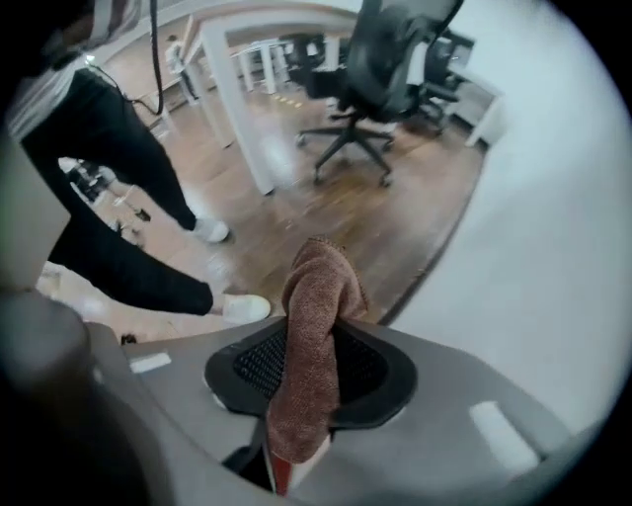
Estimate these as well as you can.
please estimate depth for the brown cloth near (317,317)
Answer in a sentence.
Seen from the camera, the brown cloth near (317,317) lies at a depth of 9.9 centimetres.
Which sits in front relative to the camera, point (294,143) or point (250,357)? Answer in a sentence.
Point (294,143) and point (250,357) differ in depth, and the closer of them is point (250,357).
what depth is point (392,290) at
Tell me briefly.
The distance between the lens and point (392,290) is 55.7 centimetres.
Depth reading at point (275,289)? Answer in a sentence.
In this image, the depth of point (275,289) is roughly 58.2 centimetres.
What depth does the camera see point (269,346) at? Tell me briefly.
The depth at point (269,346) is 7.9 centimetres.
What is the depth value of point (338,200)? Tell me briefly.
The image puts point (338,200) at a depth of 70.3 centimetres.
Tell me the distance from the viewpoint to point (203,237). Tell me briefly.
The z-distance from the camera to point (203,237) is 62.7 centimetres.
